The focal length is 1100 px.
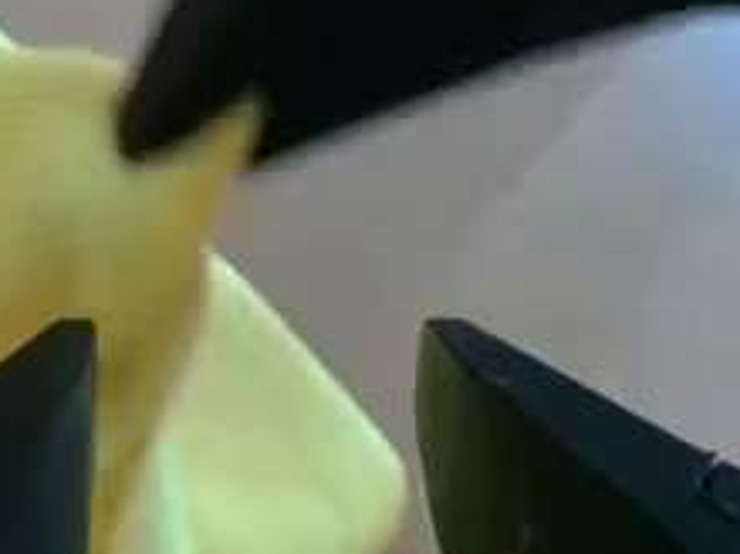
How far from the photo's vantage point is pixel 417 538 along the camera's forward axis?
259 mm

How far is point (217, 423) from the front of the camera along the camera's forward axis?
8.63 inches

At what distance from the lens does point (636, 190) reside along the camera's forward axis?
1.050 ft

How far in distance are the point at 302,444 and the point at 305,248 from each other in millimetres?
49

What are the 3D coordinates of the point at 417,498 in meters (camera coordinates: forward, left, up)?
(0.261, -0.009, -0.050)

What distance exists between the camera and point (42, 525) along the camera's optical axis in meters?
0.079

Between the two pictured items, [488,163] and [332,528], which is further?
[488,163]

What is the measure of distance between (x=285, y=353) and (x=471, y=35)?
135mm

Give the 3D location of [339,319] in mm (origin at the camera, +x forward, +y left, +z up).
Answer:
(259, 8, -10)

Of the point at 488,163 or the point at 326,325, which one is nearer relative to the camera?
the point at 326,325

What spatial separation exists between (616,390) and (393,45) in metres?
0.202

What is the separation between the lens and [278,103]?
11.9cm

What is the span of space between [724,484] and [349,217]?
0.192 meters

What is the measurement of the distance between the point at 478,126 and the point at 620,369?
0.238 feet

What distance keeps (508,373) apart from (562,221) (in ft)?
0.691

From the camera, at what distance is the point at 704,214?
0.332 m

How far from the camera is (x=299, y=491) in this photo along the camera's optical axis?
8.90 inches

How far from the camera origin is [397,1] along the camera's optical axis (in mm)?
112

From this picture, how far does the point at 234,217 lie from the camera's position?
0.820ft

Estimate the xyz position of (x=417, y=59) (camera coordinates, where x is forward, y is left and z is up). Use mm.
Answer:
(116, -5, 23)
